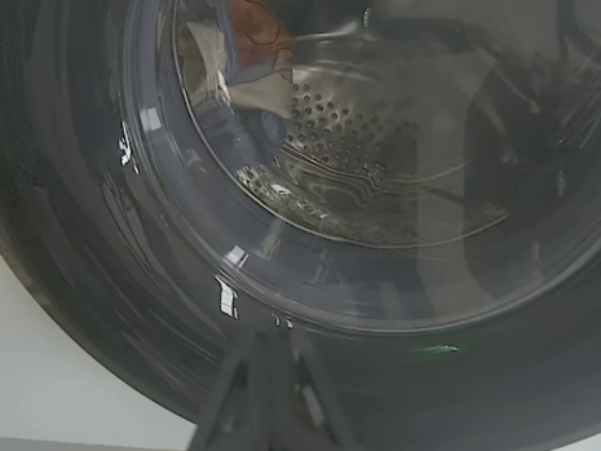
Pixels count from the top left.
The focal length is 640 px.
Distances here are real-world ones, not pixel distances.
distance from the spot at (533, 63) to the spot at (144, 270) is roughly twenty-five centimetres
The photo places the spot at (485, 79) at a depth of thirty-five centimetres.
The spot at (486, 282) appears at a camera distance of thirty-seven centimetres.
